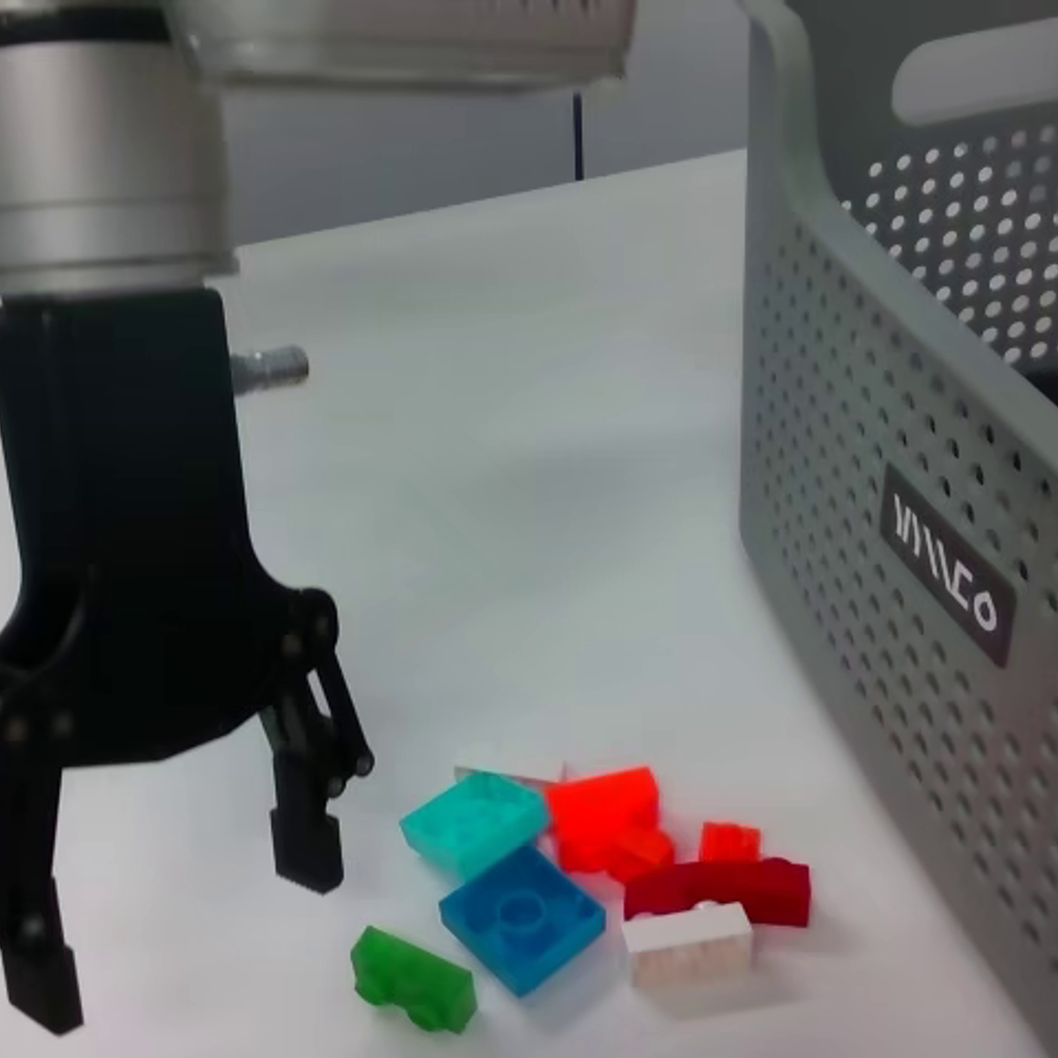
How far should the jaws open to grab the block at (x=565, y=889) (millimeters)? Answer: I'd say 33 millimeters.
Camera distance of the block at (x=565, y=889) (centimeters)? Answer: About 36.1 centimeters from the camera.
